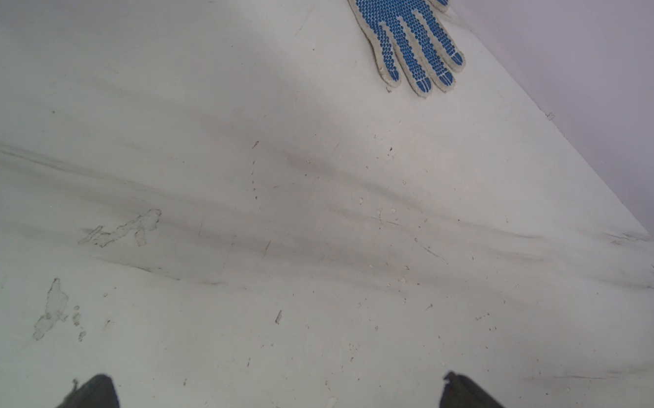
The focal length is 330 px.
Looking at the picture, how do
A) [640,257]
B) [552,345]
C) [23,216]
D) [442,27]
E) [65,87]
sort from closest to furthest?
1. [23,216]
2. [65,87]
3. [552,345]
4. [442,27]
5. [640,257]

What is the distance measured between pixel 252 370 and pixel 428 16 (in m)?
0.376

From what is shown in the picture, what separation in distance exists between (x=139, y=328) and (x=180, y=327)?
0.90 inches

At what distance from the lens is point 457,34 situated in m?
0.413

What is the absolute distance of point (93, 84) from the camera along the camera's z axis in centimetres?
19.6

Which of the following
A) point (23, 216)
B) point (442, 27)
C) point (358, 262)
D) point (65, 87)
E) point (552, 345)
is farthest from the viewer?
point (442, 27)

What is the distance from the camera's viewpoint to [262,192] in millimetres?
238

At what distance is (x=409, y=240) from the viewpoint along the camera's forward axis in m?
0.297

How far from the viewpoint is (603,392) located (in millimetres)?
377

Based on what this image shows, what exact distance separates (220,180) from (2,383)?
15.4 cm

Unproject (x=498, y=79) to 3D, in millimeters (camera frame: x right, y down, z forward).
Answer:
(204, -142, 433)

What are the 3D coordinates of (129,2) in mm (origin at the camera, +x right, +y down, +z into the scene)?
(-142, -136, 222)

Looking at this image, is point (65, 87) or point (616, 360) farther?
point (616, 360)

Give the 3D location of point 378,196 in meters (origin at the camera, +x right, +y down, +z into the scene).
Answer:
(0.041, -0.006, 0.292)

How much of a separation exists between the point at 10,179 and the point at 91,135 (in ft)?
0.158

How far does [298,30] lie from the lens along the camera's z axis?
0.963 feet

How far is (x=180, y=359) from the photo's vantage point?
185 mm

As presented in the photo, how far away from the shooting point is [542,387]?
0.334 meters

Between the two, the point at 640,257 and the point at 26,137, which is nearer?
the point at 26,137

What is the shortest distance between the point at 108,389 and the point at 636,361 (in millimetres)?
541

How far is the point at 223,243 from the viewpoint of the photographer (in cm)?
21.5

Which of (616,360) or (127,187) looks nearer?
(127,187)

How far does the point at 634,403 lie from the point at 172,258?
19.59 inches
